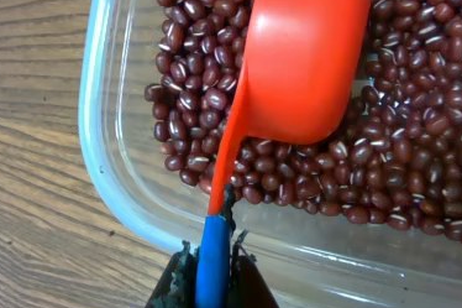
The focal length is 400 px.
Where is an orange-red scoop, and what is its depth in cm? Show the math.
Position in the image: (309, 16)
Endpoints: (240, 74), (347, 99)
Span in pixels = √((347 − 240)² + (99 − 74)²) = 110 px
Physical span ≈ 3.1 cm
Depth = focal length × physical span ÷ span in pixels = 400 × 3.1 ÷ 110 = 11.3 cm
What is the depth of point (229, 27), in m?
0.136
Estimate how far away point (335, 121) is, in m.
0.116
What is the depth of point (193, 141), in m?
0.141
